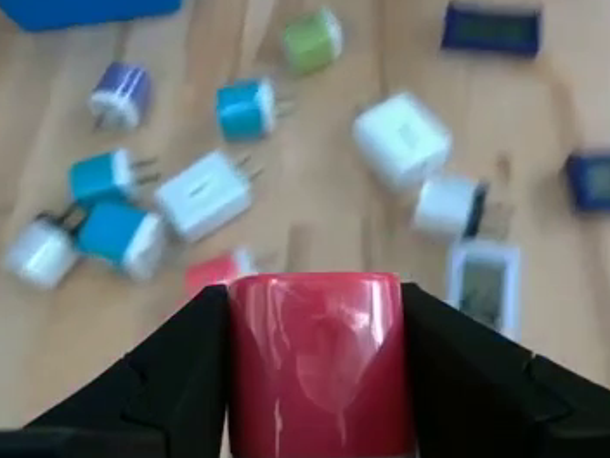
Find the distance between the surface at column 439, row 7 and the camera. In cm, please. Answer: 41.2 cm.
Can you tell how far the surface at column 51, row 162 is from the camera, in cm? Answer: 36.7 cm.
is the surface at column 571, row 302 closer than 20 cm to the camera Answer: No.
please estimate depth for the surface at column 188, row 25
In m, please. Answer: 0.418 m.
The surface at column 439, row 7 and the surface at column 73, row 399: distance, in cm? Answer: 41.0 cm.
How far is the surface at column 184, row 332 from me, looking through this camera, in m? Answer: 0.083 m.
